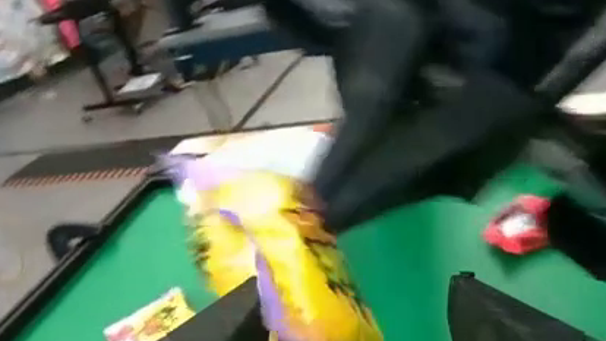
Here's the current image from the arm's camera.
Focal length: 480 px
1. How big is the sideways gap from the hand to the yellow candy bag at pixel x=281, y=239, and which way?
0.018 m to the left.
